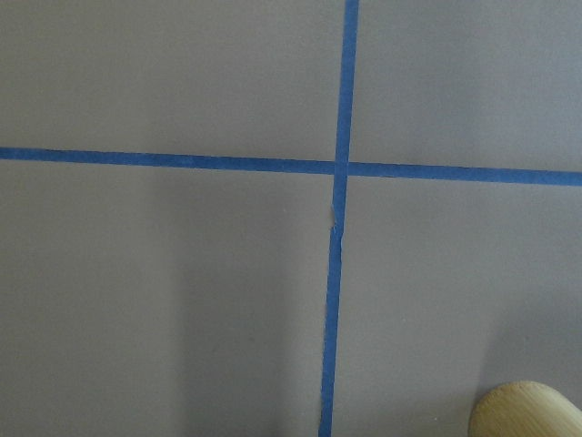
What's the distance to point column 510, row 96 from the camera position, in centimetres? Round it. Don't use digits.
thirty centimetres
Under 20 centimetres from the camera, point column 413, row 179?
nope
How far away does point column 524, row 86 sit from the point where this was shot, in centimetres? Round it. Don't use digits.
thirty centimetres
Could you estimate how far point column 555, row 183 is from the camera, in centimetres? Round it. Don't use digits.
thirty centimetres
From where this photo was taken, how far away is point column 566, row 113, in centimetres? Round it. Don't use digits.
thirty centimetres
